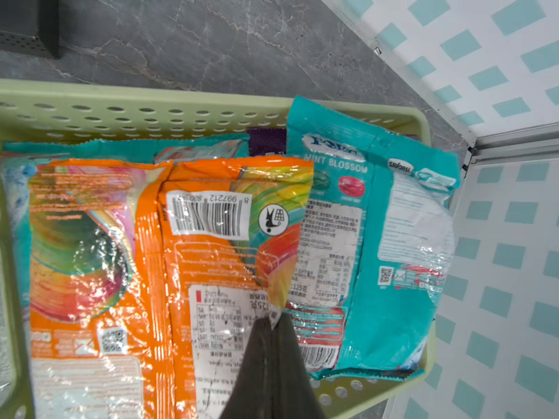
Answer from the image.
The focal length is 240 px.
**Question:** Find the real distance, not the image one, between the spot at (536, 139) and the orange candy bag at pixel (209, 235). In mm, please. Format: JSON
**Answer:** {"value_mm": 466}

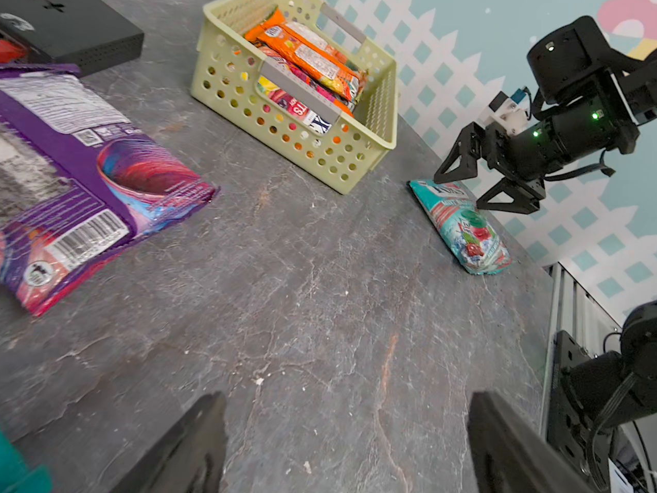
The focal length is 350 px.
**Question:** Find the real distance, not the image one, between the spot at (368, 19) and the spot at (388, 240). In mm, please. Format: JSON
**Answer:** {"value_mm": 551}

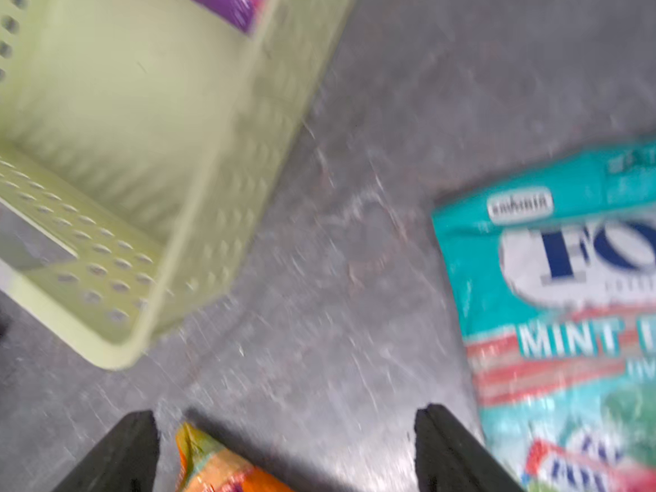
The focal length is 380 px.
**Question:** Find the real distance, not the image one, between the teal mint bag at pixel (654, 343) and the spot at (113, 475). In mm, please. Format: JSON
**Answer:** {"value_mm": 171}

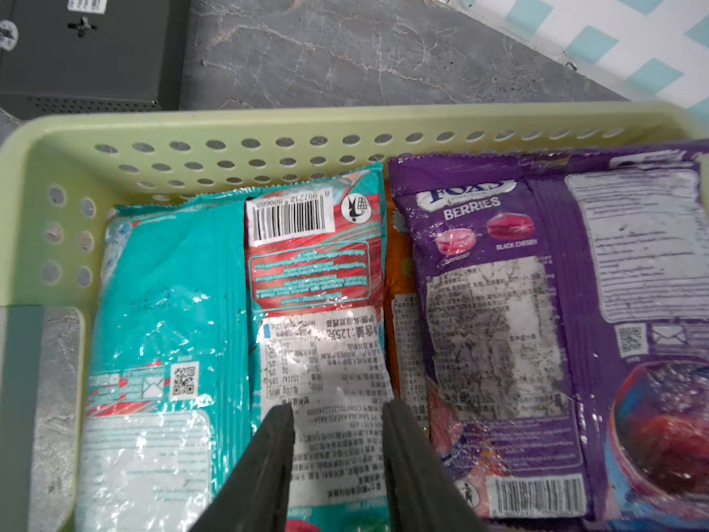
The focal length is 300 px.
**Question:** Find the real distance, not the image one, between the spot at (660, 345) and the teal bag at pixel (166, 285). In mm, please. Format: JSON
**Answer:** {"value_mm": 196}

